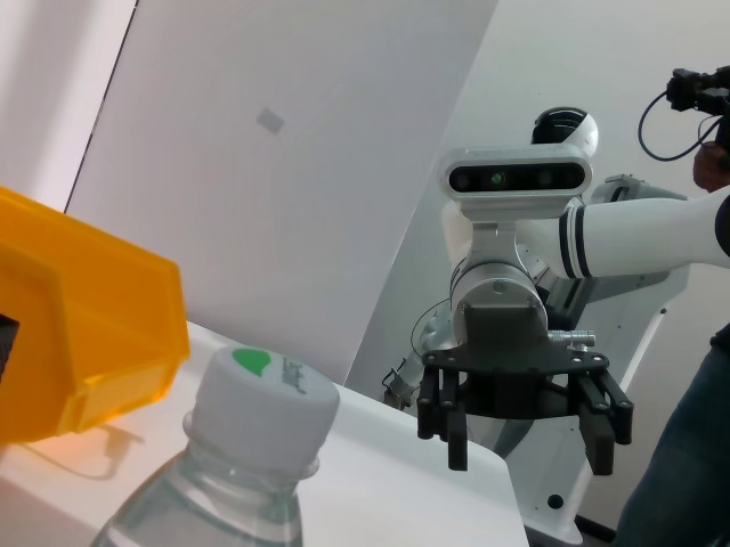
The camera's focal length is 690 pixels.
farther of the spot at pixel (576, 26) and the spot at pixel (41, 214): spot at pixel (576, 26)
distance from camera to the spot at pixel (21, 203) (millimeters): 547
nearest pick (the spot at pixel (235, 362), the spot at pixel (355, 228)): spot at pixel (235, 362)
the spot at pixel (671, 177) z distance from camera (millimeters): 2515
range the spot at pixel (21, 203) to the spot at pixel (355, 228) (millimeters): 405
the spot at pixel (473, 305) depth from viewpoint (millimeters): 457
